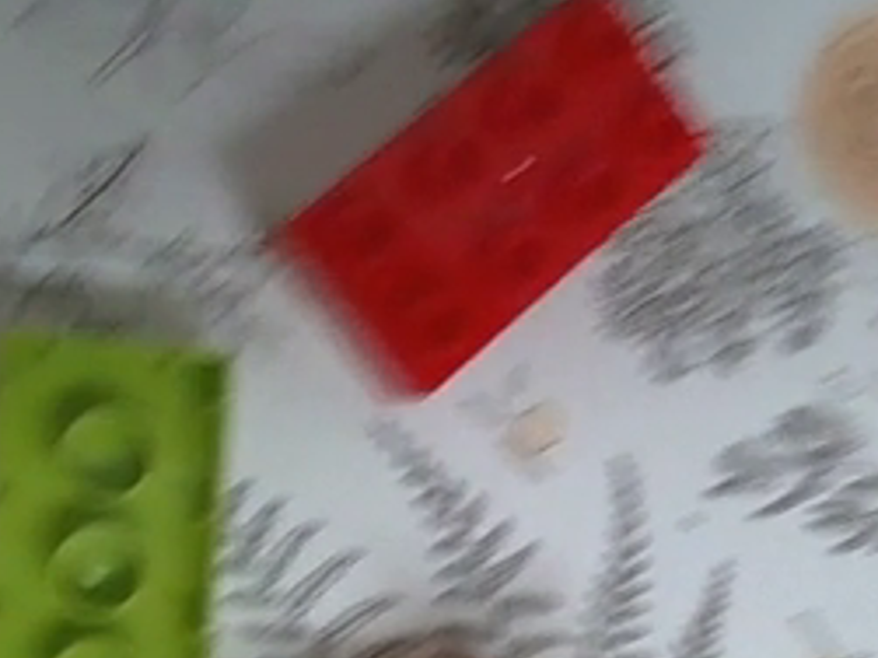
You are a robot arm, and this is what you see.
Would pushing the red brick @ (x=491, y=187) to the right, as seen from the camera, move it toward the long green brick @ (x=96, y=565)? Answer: no
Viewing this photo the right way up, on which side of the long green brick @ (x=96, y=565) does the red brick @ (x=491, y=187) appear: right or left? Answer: right
